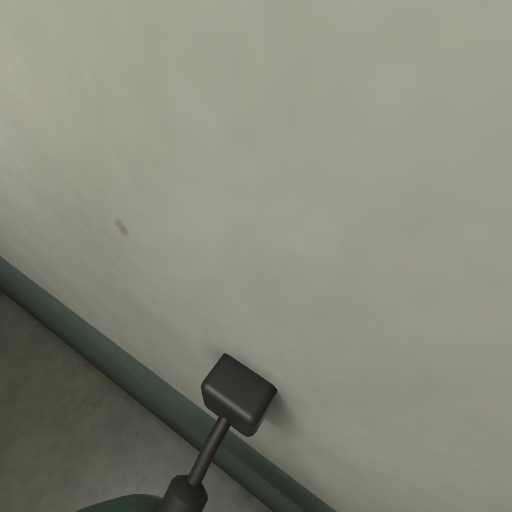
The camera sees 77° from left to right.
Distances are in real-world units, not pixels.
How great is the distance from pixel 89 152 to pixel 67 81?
50 mm

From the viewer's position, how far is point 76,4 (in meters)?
0.145

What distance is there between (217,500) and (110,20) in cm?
168.6

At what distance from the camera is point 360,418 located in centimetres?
26.4

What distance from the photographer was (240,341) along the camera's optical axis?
0.301 metres

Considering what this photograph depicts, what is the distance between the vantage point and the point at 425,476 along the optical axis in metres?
0.267

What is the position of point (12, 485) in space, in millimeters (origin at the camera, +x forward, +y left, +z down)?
(1361, 1028, 968)

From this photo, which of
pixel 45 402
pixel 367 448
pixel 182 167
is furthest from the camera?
pixel 45 402

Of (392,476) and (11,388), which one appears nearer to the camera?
(392,476)

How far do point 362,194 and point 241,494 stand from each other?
1.650 meters

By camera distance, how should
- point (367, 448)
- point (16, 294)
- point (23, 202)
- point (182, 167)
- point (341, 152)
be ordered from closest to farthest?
1. point (341, 152)
2. point (182, 167)
3. point (367, 448)
4. point (23, 202)
5. point (16, 294)

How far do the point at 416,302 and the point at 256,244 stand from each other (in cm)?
8.8

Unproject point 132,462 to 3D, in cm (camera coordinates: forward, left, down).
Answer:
(143.9, 55.1, 92.1)

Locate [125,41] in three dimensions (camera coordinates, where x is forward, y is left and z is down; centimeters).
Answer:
(14.3, 5.8, -9.5)

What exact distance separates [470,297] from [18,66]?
0.284m

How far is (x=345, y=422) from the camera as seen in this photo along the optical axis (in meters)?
0.287

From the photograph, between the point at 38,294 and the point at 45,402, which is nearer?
the point at 38,294

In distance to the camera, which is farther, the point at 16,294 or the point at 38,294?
the point at 16,294

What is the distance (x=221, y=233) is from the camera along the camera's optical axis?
7.88 inches

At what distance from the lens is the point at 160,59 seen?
13.9 centimetres

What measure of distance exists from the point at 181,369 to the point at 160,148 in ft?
1.416

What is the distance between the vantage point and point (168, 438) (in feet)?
4.941

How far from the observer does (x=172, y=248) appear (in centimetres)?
25.3
